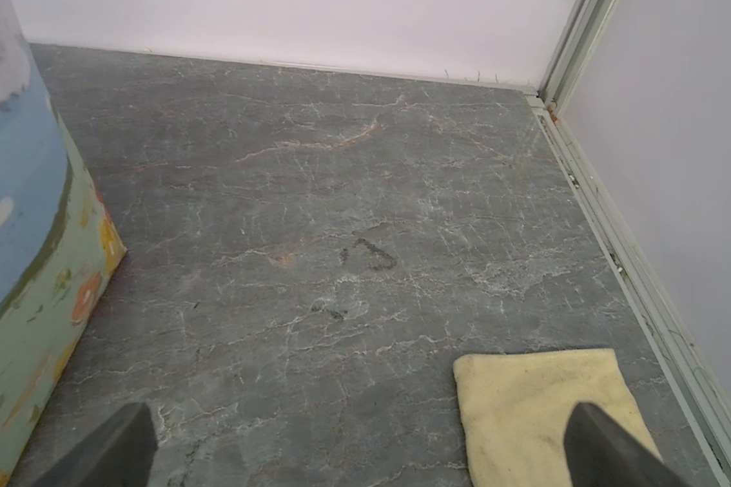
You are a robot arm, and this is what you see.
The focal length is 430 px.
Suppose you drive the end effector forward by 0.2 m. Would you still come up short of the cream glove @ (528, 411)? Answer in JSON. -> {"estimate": false}
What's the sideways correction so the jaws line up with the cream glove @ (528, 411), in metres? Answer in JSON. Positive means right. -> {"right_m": 0.12}
